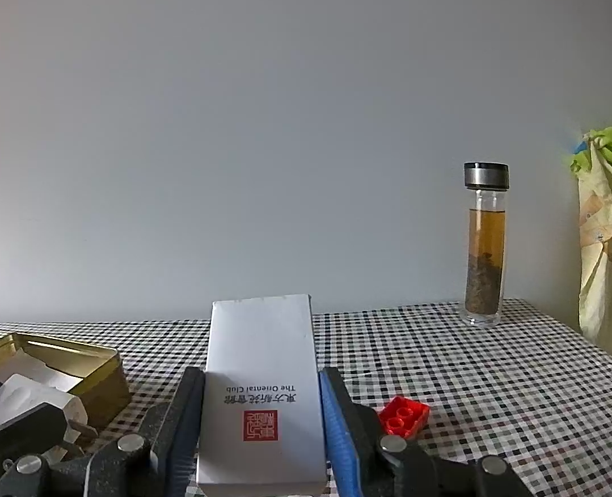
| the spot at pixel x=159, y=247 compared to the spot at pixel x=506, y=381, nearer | The spot at pixel x=506, y=381 |
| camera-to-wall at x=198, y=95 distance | 464 mm |
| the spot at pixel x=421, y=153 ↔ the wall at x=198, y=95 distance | 337 mm |
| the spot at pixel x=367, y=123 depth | 480 mm |
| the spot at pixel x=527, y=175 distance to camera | 496 mm |
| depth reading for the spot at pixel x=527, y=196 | 501 mm |
